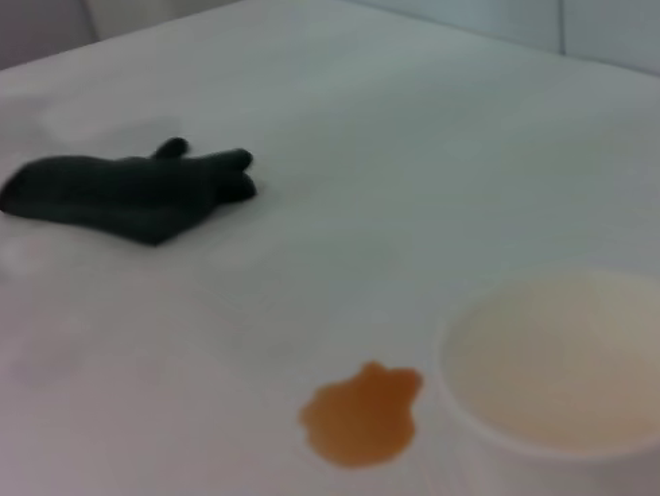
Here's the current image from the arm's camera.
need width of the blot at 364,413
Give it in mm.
Approx. 49 millimetres.

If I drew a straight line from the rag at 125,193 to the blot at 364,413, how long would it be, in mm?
Approx. 206 millimetres.

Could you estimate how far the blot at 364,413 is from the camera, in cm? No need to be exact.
Approx. 32 centimetres.

